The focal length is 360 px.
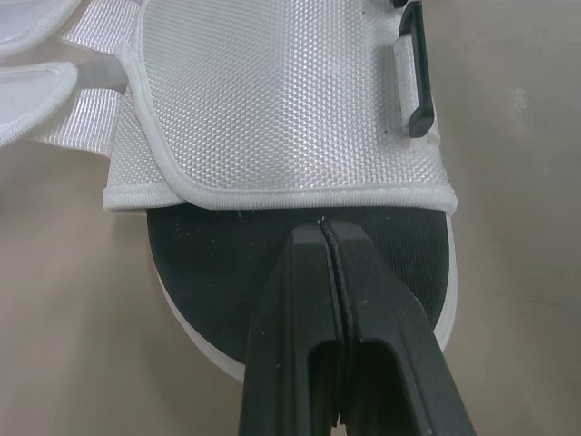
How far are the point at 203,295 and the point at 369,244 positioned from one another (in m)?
0.057

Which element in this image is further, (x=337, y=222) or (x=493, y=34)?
(x=493, y=34)

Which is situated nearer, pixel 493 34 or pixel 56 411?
pixel 56 411

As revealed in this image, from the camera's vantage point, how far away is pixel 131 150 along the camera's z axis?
0.126 m

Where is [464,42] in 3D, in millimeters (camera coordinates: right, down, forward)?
(79, -81, 161)

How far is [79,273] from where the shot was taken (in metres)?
0.151

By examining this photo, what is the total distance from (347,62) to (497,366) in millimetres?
96

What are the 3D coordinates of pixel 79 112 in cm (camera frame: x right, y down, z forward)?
(-8.3, -4.2, 13.7)

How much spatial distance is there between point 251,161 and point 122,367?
8.2cm

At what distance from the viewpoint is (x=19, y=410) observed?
0.125m

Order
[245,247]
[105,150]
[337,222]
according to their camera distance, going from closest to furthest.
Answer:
[337,222], [245,247], [105,150]

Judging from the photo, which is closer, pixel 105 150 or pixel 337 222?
pixel 337 222

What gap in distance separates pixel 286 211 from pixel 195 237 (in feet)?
0.103

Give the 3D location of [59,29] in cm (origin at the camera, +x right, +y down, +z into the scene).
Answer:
(-9.5, -7.7, 14.2)

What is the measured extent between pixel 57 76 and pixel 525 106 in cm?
17.8

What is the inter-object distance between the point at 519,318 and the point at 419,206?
3.9 cm

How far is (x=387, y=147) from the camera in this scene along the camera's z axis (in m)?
0.104

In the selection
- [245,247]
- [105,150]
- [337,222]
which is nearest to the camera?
[337,222]

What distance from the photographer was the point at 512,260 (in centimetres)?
10.1

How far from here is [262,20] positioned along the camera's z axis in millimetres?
121

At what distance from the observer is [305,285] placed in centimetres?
6.5

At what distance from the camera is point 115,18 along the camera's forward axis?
146 mm

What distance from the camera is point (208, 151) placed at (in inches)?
4.45
